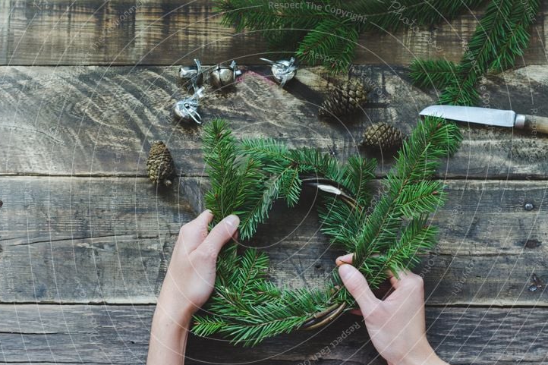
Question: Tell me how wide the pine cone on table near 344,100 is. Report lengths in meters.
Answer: 0.035 m.

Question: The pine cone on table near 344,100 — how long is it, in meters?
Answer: 0.058 m.

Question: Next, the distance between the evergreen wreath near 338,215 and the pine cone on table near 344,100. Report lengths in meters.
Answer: 0.128 m.

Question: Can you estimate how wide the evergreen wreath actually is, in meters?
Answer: 0.236 m.

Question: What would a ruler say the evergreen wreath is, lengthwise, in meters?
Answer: 0.337 m.

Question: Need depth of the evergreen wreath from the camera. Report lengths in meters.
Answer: 0.861 m.

